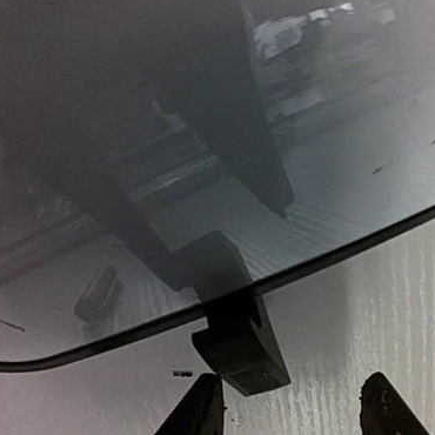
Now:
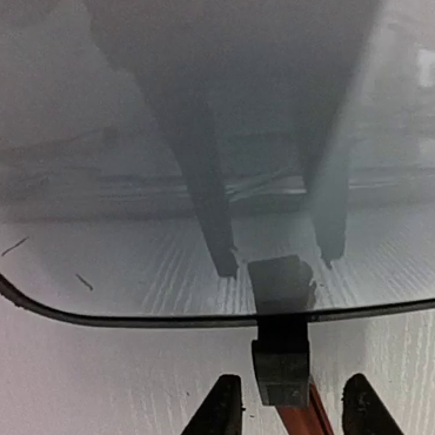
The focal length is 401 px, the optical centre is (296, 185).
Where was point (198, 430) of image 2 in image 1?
on the gripper
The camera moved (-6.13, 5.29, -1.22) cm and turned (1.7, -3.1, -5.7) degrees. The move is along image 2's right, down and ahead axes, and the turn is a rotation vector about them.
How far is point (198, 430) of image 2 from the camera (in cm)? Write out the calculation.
Match in image 1: it moves with the camera, so can't triangulate
Depth by eye ≈ 6.6 cm
